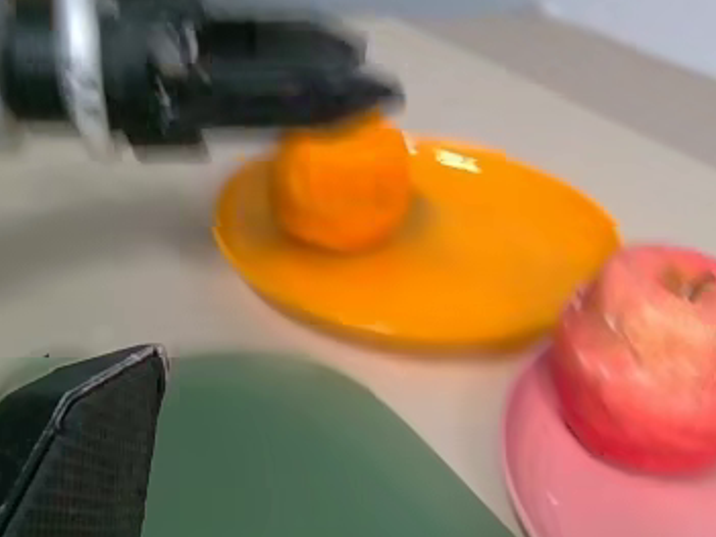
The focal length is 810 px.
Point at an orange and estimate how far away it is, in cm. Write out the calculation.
Location: (339, 180)
Opposite edges: (274, 205), (413, 171)
Apparent size = sqrt((413 - 274)^2 + (205 - 171)^2) = 143 px
True size ≈ 6.9 cm
Distance = focal length * true size / apparent size = 810 * 6.9 / 143 = 39.1 cm
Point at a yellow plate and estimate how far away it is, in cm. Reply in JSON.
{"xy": [488, 262], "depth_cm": 39.9}
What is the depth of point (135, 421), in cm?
9.0
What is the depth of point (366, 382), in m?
0.32
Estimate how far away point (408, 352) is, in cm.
33.3
